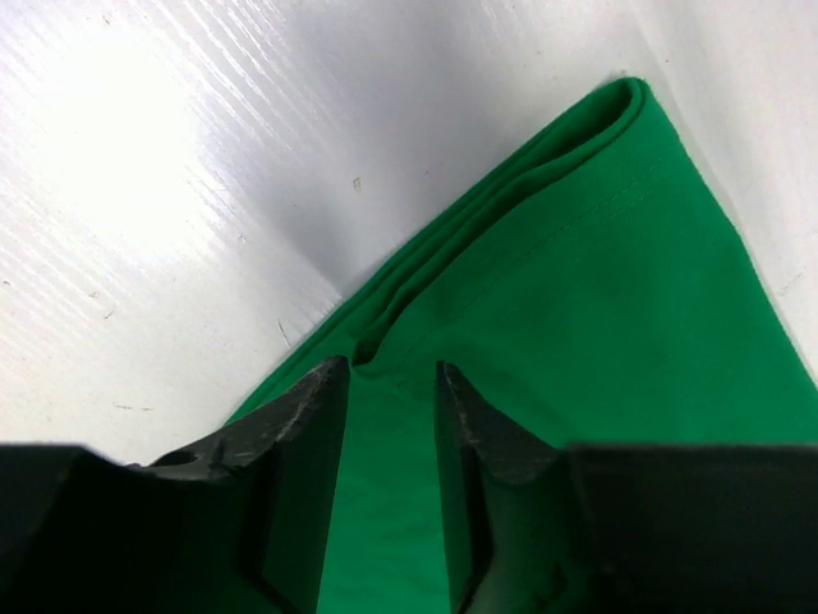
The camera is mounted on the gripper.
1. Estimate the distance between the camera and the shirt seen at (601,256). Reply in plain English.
The camera is 0.157 metres from the shirt seen at (601,256).
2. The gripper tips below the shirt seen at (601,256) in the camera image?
Yes.
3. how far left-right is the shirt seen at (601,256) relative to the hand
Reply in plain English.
Just about 0.066 metres to the right.
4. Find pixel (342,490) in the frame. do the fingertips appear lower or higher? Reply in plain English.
The fingertips are higher in the frame.
